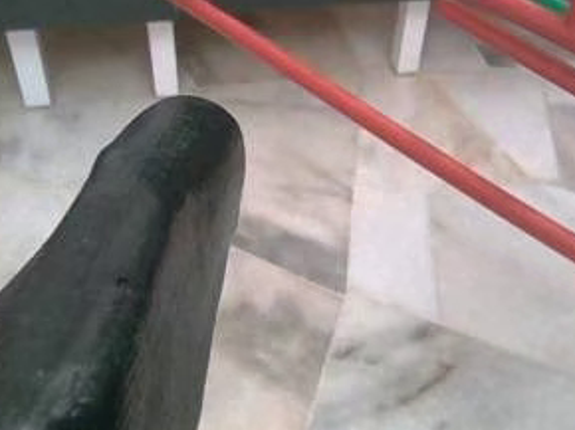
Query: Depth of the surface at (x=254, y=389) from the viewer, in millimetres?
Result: 918
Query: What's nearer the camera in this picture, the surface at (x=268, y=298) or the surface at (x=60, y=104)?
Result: surface at (x=268, y=298)
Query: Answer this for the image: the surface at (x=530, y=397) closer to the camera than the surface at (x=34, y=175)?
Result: yes
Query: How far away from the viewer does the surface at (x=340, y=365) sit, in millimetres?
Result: 935
